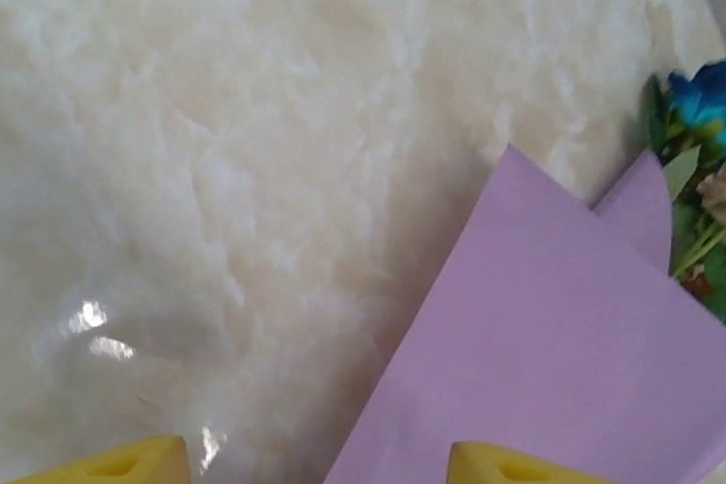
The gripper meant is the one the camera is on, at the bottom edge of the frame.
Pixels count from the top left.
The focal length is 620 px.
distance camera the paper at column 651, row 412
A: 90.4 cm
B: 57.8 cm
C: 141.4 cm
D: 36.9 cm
D
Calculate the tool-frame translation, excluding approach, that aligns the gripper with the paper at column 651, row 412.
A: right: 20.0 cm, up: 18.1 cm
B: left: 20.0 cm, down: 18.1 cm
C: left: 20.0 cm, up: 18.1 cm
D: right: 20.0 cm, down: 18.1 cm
D
